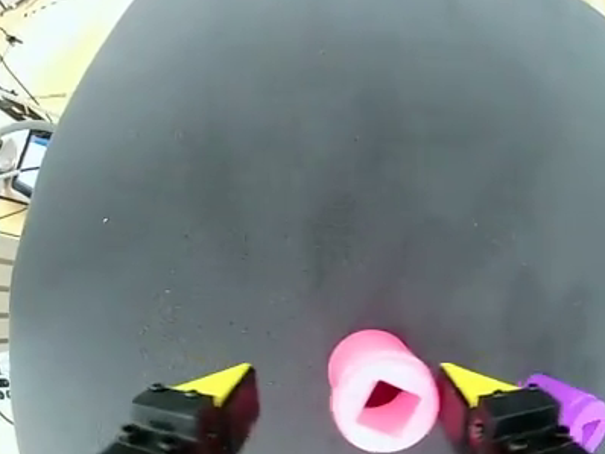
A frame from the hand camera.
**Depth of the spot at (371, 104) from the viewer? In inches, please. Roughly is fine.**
About 6in.

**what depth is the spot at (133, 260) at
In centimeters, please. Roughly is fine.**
16cm or so.

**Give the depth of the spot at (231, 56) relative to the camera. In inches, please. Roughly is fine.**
7in, roughly.

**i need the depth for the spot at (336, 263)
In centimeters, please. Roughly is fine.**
Its depth is about 15cm.

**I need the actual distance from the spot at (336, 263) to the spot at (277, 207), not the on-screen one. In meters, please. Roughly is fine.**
Close to 0.04m.

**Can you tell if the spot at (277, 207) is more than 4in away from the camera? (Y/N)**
Y.

